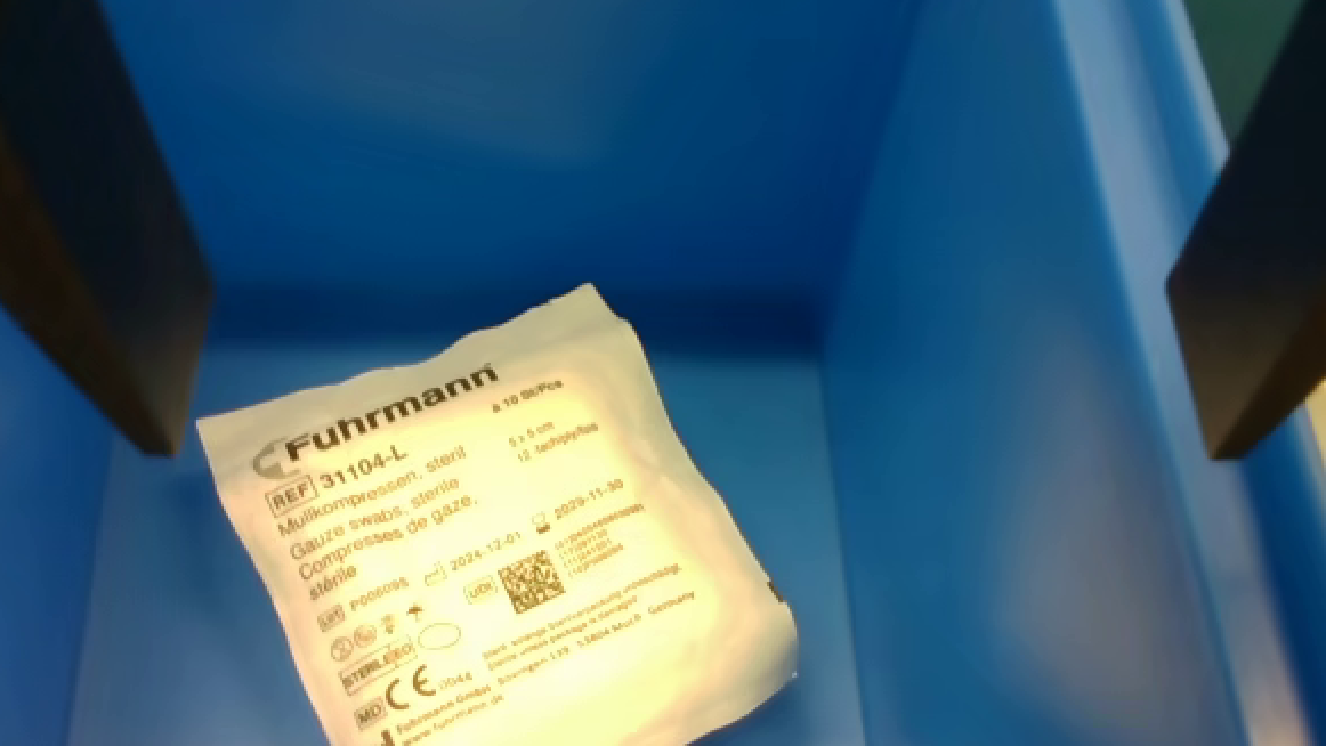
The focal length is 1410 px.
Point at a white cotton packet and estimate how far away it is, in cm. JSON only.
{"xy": [523, 601], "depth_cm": 22.1}
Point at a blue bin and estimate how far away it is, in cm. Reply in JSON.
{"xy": [877, 149], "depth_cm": 22.8}
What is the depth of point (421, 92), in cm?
22.1
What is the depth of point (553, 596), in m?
0.222
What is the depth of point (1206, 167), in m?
0.149
